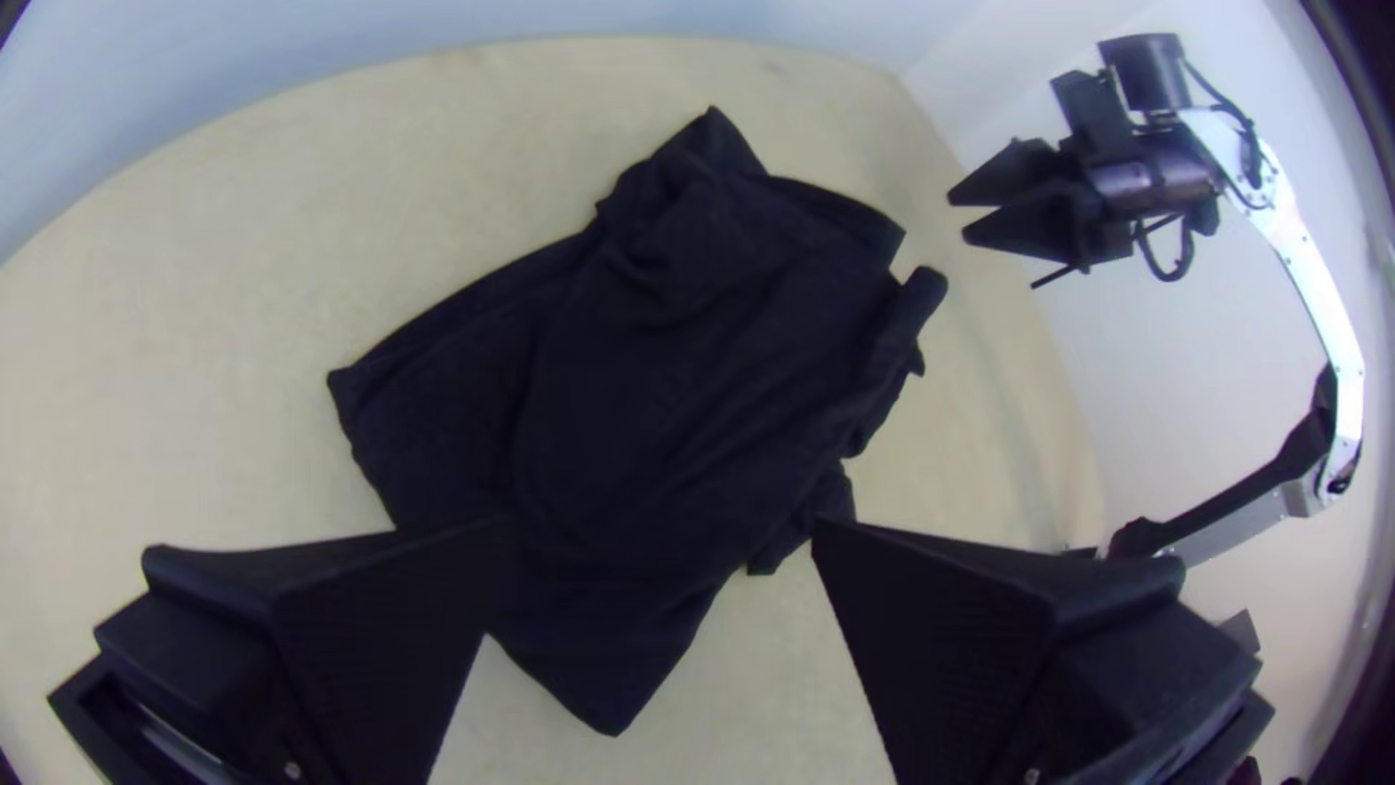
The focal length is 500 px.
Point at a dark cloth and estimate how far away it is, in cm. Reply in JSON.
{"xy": [632, 396], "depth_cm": 24.2}
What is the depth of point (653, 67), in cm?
34.4
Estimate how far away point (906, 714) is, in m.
0.065
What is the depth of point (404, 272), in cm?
22.7
